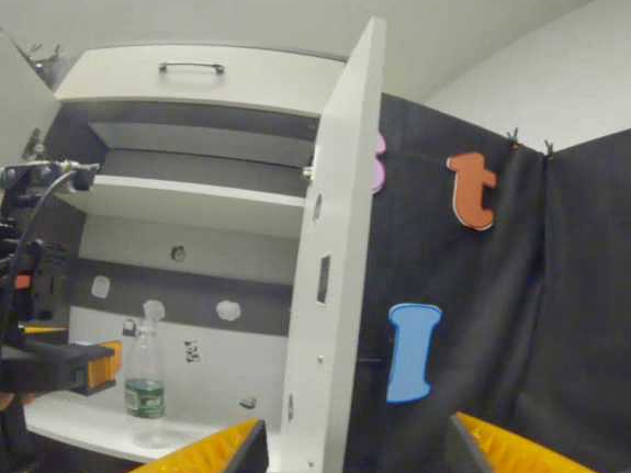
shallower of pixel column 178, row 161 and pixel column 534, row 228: pixel column 178, row 161
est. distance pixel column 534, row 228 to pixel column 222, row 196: 863 millimetres
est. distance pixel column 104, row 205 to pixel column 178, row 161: 191 millimetres
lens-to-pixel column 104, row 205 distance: 570 millimetres
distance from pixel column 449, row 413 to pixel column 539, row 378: 287 millimetres
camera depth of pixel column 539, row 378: 760 millimetres
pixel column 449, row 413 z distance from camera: 787 millimetres
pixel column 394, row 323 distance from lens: 802 millimetres
